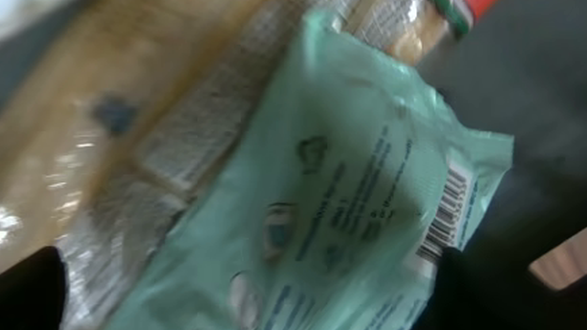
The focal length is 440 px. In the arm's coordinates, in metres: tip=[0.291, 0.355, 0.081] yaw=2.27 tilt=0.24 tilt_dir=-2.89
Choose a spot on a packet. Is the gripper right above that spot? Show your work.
Packet: at (290, 271)
Spot straight below the gripper: (236, 260)
Gap right in the picture ≈ 0.012 m
Gap up in the picture ≈ -0.002 m
Picture right, in the arm's axes = (cos(yaw), sin(yaw)) = (cos(2.27), sin(2.27)) = (-0.644, 0.765)
Picture up, in the arm's axes = (-sin(yaw), cos(yaw)) = (-0.765, -0.644)
Move = gap right * picture right + gap up * picture up = 0.012 * (-0.644, 0.765) + (-0.002) * (-0.765, -0.644) = (-0.006, 0.010) m
Goal = tip + move = (0.291, 0.355) + (-0.006, 0.010) = (0.285, 0.365) m
Distance to move = sqrt((-0.006)^2 + 0.010^2) = 0.012 m
Lined up (within 0.02 m)? 0.012 < 0.02, so yes
